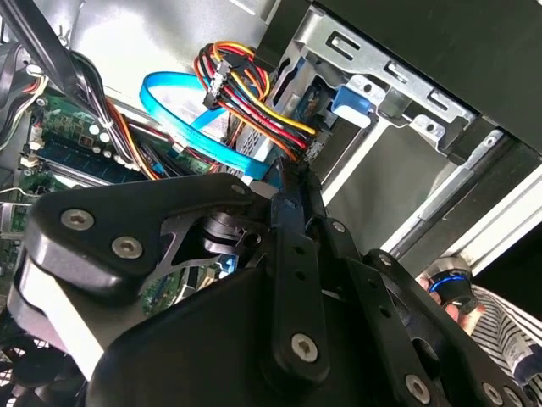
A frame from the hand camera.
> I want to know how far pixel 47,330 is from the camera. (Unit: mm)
74 millimeters.
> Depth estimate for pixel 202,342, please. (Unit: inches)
2.5 inches.
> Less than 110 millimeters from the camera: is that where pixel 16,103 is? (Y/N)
N.
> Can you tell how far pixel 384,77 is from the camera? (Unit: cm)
12.3 centimeters.
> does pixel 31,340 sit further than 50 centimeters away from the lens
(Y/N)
N.
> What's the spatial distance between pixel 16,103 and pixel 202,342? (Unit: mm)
290 millimeters.
